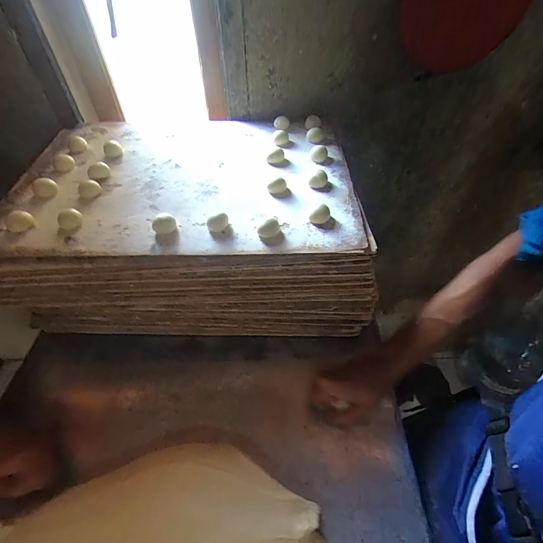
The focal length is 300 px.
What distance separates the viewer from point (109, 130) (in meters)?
0.700

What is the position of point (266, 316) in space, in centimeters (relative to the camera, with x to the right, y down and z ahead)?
(-0.9, 7.7, 52.1)

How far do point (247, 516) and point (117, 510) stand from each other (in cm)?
15.6

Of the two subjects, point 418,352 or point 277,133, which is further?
point 277,133

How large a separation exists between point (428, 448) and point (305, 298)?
0.270 meters

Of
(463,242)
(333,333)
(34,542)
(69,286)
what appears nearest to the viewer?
(34,542)

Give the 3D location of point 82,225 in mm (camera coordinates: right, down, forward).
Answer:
(-293, -71, 471)

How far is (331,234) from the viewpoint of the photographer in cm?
43.7

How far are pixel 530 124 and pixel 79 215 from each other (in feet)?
3.352

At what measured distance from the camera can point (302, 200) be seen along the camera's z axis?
0.507 metres

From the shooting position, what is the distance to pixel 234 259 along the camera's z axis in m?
0.427

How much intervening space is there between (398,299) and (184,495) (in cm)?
105.3

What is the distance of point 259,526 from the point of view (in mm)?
356

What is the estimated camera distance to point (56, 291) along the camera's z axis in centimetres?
47.3

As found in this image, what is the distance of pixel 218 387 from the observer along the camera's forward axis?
494mm

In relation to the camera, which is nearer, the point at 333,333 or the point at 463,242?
the point at 333,333

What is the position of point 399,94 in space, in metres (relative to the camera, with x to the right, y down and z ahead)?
(0.287, -0.398, 0.685)

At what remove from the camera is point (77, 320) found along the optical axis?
556 mm

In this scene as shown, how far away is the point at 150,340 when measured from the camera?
1.855 ft

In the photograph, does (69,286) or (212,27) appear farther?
(212,27)

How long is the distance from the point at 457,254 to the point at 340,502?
0.971m

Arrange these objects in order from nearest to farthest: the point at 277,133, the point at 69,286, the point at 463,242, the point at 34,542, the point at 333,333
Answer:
1. the point at 34,542
2. the point at 69,286
3. the point at 333,333
4. the point at 277,133
5. the point at 463,242

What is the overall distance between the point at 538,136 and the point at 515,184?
0.484 ft
